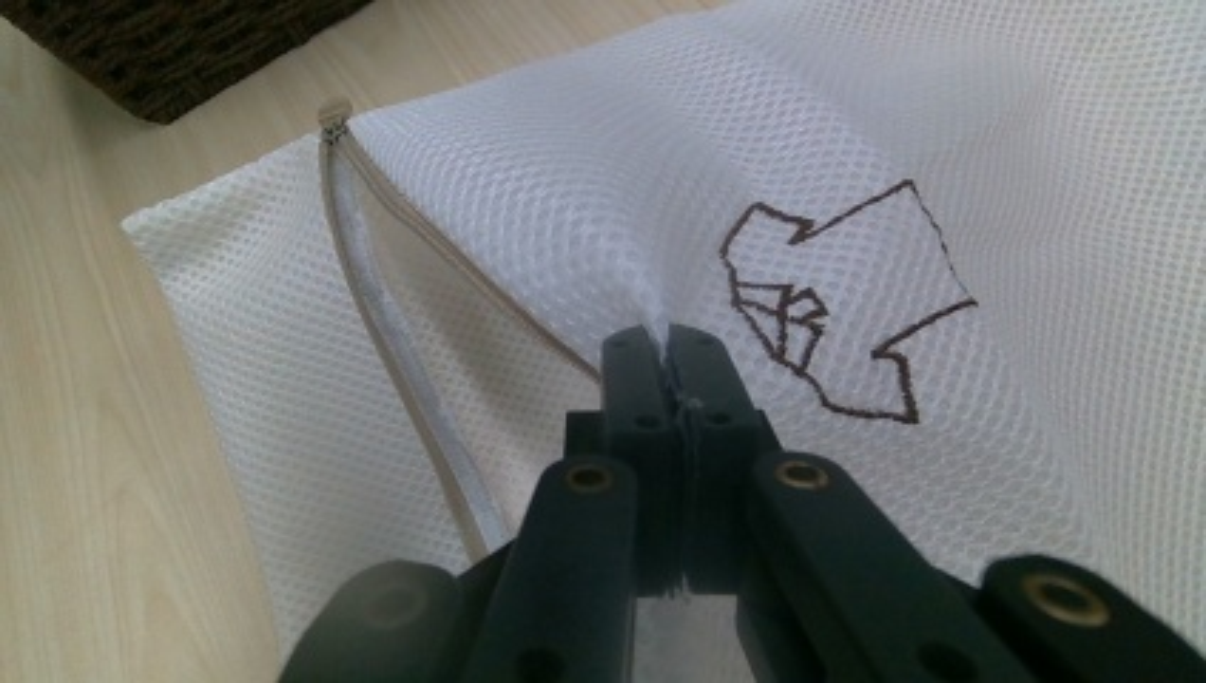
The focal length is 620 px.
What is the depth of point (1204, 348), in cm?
17.8
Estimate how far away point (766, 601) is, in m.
0.072
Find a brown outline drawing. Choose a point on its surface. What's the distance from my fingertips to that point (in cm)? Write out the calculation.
Where the fingertips would meet: pixel (650, 388), depth ~ 11.2 cm
Brown outline drawing: pixel (837, 305), depth ~ 17.3 cm
Ahead = object depth - fingertip depth = 17.3 - 11.2 = 6.1 cm
Right of the fingertips ~ 5.7 cm
Down from the fingertips ~ -1.9 cm
Distance = sqrt(ahead**2 + right**2 + down**2) = sqrt(6.1**2 + 5.7**2 + (-1.9)**2) = 8.6 cm
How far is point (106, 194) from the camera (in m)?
0.287
